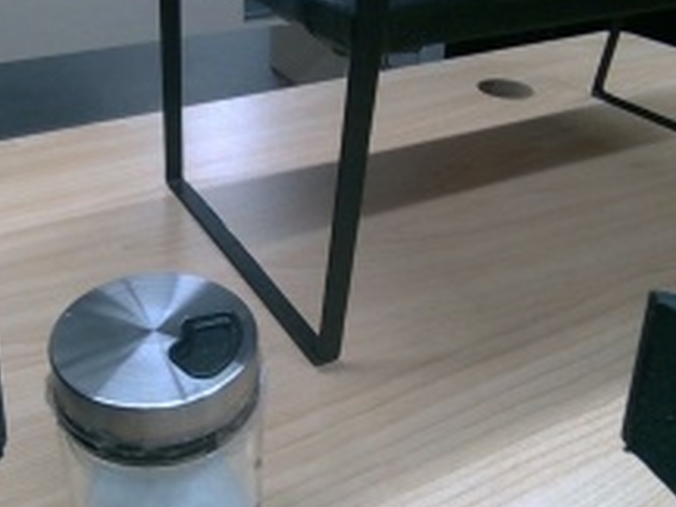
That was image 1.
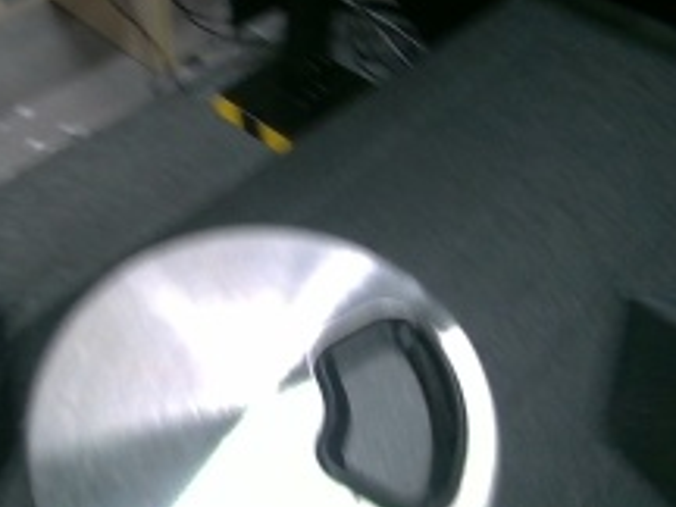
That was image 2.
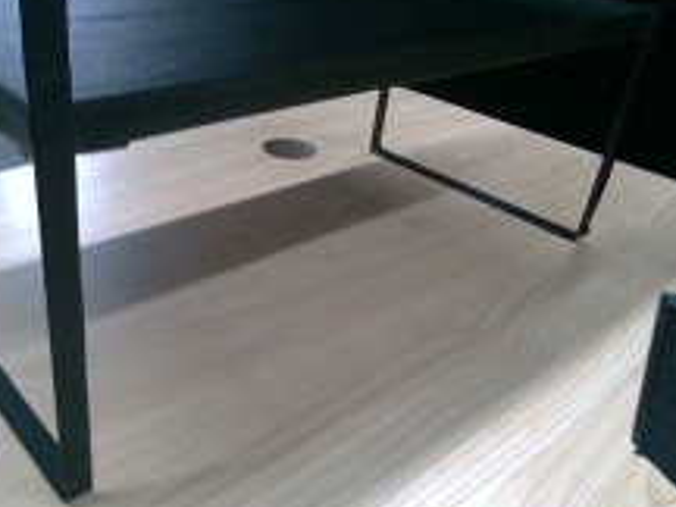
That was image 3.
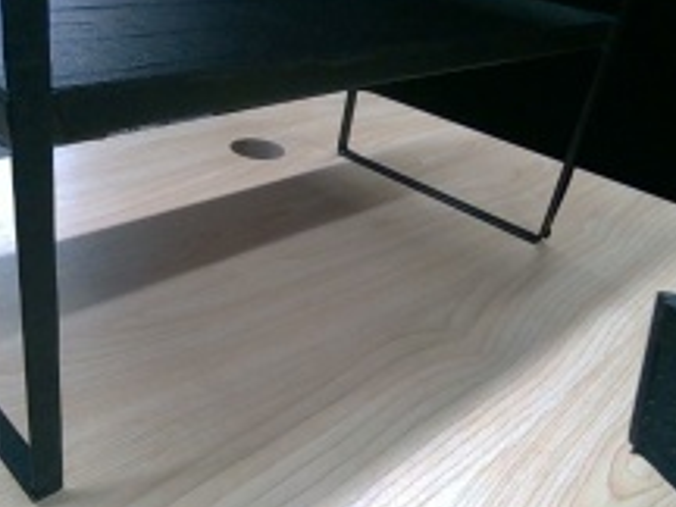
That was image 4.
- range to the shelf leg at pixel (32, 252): 22.1 cm
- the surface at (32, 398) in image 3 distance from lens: 33.4 cm
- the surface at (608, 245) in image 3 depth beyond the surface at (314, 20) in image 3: 25.1 cm
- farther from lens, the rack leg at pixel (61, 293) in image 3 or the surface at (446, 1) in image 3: the surface at (446, 1) in image 3
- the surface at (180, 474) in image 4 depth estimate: 30.7 cm
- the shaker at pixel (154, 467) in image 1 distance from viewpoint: 20.0 cm
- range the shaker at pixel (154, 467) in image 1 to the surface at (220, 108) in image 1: 52.1 cm
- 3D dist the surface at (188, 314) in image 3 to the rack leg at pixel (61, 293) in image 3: 19.3 cm
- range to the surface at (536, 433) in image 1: 35.0 cm
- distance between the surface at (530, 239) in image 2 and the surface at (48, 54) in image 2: 183.2 cm
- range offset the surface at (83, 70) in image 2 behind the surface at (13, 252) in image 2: 48.1 cm
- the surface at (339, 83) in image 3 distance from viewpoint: 29.6 cm
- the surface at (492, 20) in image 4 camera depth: 44.1 cm
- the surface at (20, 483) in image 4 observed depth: 27.9 cm
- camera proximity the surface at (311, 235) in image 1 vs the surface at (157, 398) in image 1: the surface at (157, 398) in image 1
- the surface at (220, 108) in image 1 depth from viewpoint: 67.2 cm
